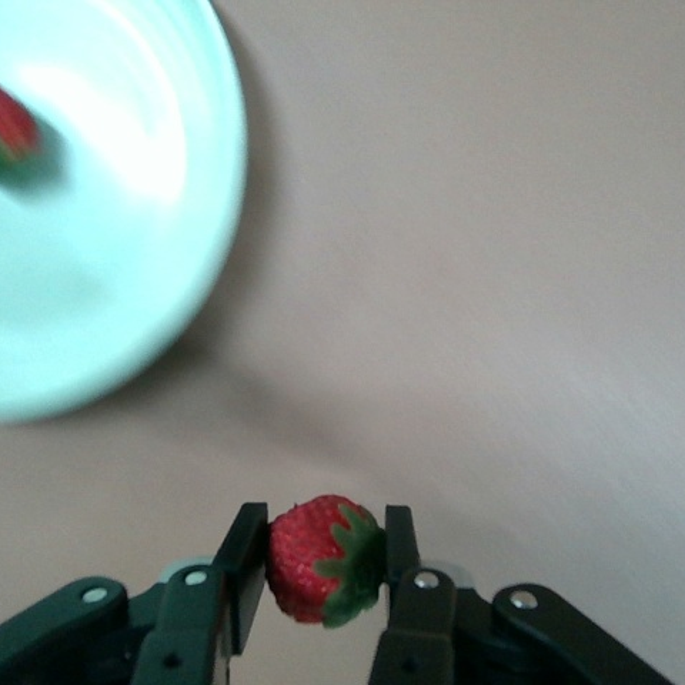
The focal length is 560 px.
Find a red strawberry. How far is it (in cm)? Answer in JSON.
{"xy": [324, 562], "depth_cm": 13.6}
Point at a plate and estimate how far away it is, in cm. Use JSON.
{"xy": [49, 278], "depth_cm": 21.5}
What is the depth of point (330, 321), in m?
0.218
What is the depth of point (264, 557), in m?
0.148
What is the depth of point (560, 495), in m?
0.221
